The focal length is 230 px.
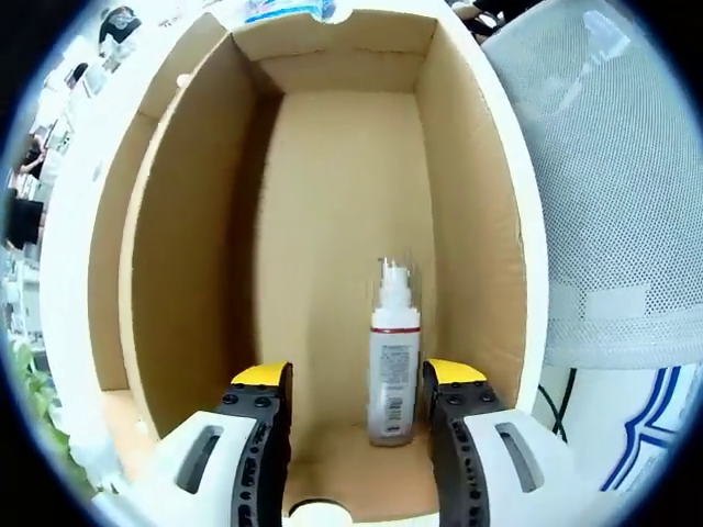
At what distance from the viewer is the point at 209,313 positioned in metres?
0.121

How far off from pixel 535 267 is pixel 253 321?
0.165m

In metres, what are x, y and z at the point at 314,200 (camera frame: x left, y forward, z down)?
(0.032, 0.161, -0.043)

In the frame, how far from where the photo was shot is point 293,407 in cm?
14.3

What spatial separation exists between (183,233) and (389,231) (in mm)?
132

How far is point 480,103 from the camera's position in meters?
0.077

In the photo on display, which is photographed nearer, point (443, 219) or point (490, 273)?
point (490, 273)

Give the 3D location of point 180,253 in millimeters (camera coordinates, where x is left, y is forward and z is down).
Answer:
(97, 98, -4)

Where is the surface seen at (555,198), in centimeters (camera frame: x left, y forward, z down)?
(-21.1, 17.8, -6.7)

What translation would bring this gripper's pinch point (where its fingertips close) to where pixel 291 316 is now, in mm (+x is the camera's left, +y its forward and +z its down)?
(44, 26, -12)

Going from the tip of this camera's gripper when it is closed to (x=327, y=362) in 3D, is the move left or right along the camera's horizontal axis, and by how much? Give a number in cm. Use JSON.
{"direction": "left", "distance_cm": 1.9}

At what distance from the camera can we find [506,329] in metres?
0.072

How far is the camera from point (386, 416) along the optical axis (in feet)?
0.338

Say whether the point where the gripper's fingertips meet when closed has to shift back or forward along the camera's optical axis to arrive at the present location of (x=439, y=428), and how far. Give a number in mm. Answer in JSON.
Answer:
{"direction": "back", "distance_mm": 59}

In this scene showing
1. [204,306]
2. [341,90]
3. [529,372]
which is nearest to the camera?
[529,372]

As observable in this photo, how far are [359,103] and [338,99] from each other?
2.0 cm

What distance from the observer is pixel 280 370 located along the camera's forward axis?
94 mm

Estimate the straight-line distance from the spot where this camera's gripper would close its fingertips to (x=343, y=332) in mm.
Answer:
29

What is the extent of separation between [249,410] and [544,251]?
11.9 centimetres

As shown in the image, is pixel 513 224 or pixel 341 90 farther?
pixel 341 90

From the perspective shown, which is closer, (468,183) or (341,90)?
(468,183)

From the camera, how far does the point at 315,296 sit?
15.3 centimetres

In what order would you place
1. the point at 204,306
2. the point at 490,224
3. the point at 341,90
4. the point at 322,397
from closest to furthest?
the point at 490,224
the point at 204,306
the point at 322,397
the point at 341,90

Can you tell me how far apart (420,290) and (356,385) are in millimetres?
81

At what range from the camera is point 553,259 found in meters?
0.179

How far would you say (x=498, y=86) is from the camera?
0.240 feet

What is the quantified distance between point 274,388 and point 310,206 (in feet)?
0.397
